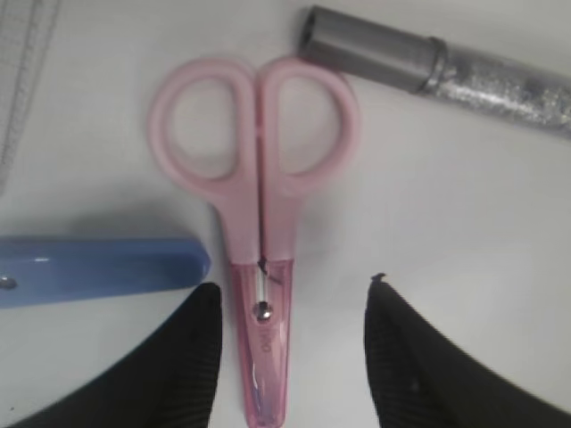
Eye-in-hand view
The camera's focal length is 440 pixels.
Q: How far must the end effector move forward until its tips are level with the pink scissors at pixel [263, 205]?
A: 0.5 inches
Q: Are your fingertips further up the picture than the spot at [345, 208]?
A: Nope
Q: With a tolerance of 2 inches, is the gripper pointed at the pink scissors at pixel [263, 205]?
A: Yep
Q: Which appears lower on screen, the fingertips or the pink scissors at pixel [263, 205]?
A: The fingertips
